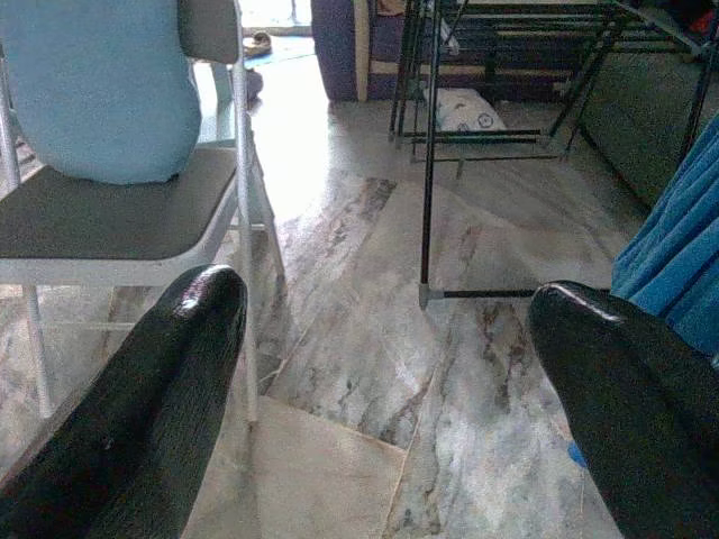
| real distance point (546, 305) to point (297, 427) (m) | 0.830 |
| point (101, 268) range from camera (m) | 0.615 |
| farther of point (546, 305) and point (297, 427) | point (297, 427) |
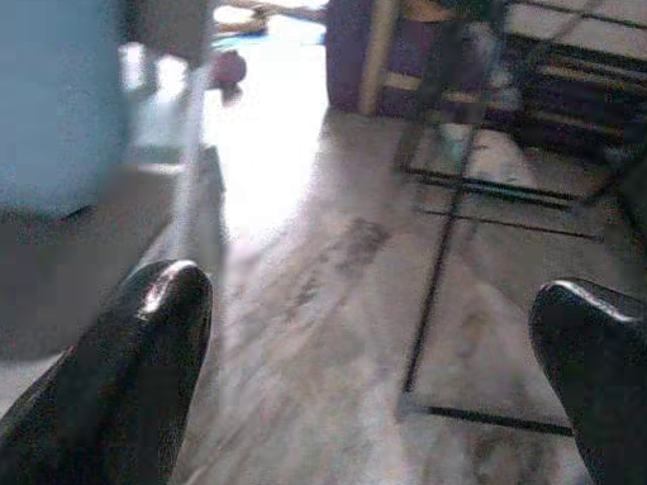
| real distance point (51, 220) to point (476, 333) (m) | 0.795 |
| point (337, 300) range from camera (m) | 1.067 |
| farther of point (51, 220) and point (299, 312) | point (299, 312) |
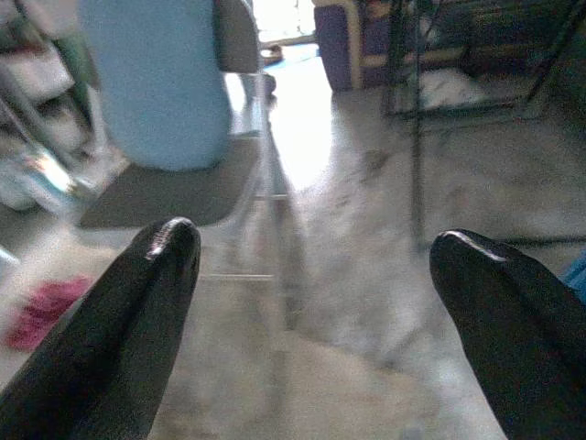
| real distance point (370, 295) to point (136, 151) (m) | 0.663 |
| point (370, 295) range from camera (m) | 0.968 |
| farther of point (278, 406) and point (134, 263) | point (278, 406) |
